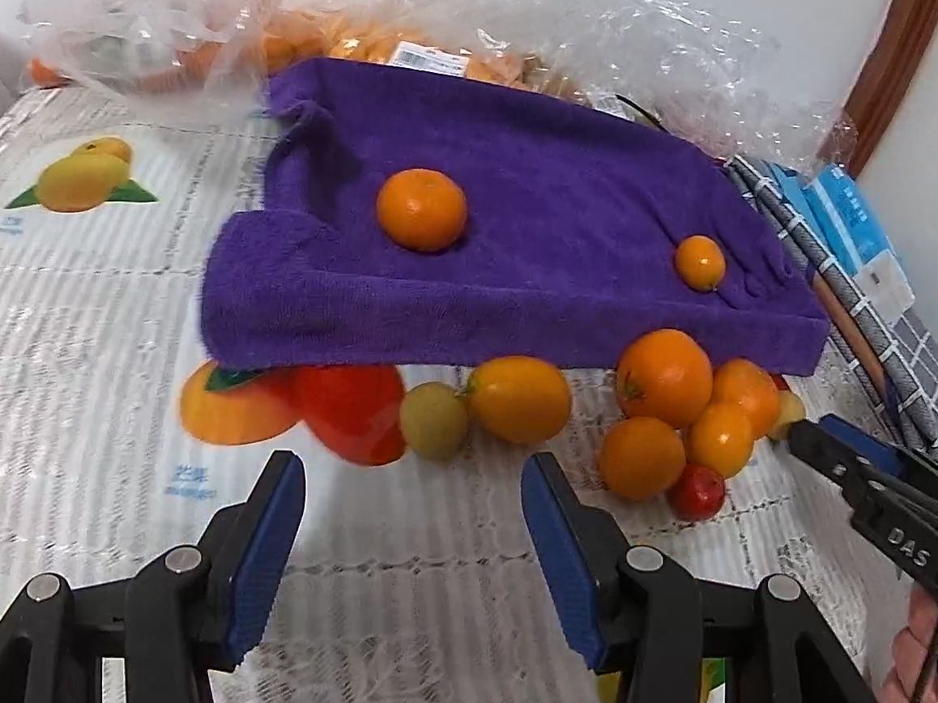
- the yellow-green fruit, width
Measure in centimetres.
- approx. 2.3 cm
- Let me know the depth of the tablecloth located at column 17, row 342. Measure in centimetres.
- approx. 15.4 cm
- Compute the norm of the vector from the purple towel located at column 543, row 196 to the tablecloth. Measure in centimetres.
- approx. 29.1 cm
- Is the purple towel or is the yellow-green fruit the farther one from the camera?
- the purple towel
